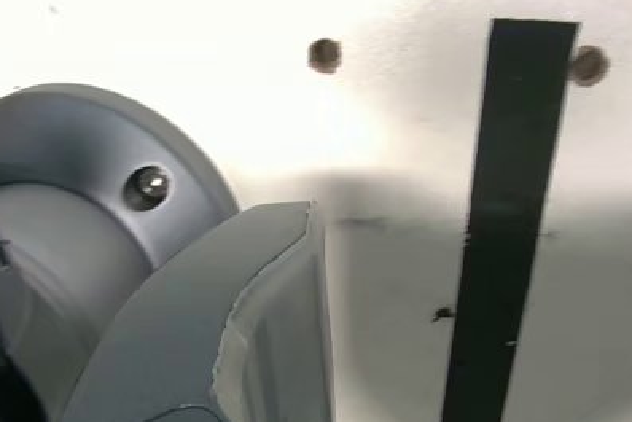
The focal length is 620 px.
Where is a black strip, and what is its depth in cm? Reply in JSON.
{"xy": [529, 50], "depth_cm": 14.9}
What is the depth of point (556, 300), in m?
0.180
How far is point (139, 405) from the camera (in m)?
0.076
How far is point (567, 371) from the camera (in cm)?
19.1
